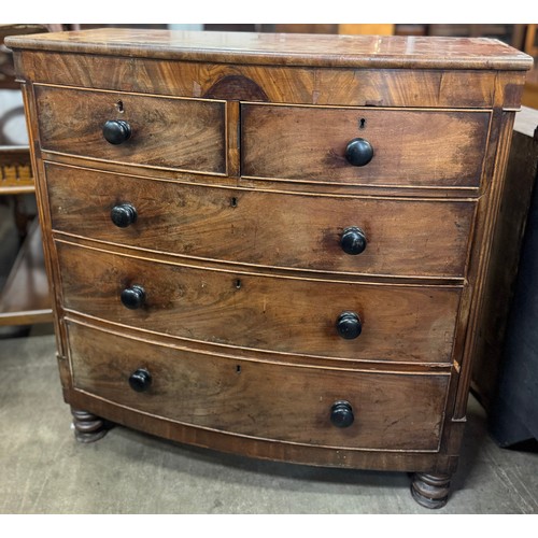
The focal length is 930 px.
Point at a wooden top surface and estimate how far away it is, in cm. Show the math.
Location: (285, 50)
Edge pixels: (5, 41), (531, 58)
Size in pixels = √((531 - 5)² + (58 - 41)²) = 526 px
True size ≈ 112.6 cm
Distance = focal length · true size / size in pixels = 930 · 112.6 / 526 = 199.1 cm
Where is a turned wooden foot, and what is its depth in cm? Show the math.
Location: (430, 490)
Edge pixels: (411, 484), (448, 493)
Size in pixels = √((448 - 411)² + (493 - 484)²) = 38 px
True size ≈ 9.3 cm
Distance = focal length · true size / size in pixels = 930 · 9.3 / 38 = 227.6 cm
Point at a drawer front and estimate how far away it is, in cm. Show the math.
Location: (263, 226)
Edge pixels: (50, 200), (466, 245)
Size in pixels = √((466 - 50)² + (245 - 200)²) = 418 px
True size ≈ 92.1 cm
Distance = focal length · true size / size in pixels = 930 · 92.1 / 418 = 204.9 cm
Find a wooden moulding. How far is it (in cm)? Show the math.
Location: (270, 82)
Edge pixels: (20, 69), (515, 95)
Size in pixels = √((515 - 20)² + (95 - 69)²) = 496 px
True size ≈ 102.4 cm
Distance = focal length · true size / size in pixels = 930 · 102.4 / 496 = 192.0 cm
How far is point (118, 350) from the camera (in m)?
2.308
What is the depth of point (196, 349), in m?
2.218
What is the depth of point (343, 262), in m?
2.047
